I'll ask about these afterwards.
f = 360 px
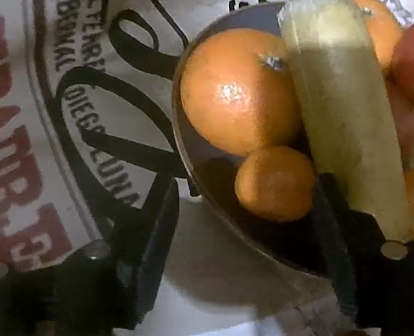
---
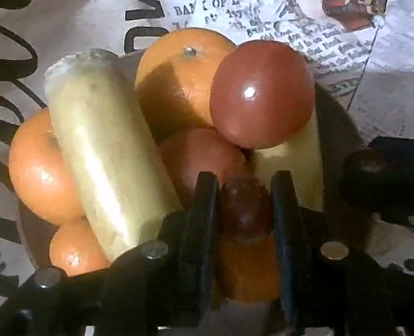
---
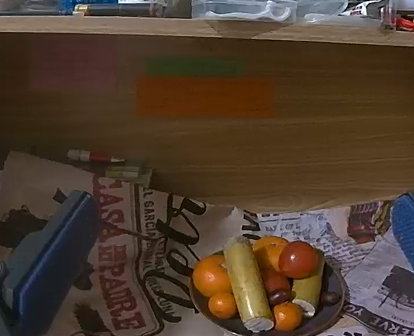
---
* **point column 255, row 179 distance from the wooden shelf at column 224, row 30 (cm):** 33.1
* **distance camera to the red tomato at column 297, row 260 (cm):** 40.7
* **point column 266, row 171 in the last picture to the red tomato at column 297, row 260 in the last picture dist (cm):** 19.9
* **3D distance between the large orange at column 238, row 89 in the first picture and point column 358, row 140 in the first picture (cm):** 5.2
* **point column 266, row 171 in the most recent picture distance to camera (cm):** 57.4
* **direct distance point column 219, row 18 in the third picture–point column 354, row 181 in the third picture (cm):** 43.8
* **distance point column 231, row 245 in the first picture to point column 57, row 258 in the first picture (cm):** 7.9
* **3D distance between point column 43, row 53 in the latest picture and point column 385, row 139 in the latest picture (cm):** 58.5
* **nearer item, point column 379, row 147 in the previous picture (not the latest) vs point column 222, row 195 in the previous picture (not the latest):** point column 222, row 195 in the previous picture (not the latest)
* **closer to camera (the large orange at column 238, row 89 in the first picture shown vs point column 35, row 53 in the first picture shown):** large orange at column 238, row 89 in the first picture shown
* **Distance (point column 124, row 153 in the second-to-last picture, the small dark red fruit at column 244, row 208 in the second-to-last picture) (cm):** 4.5
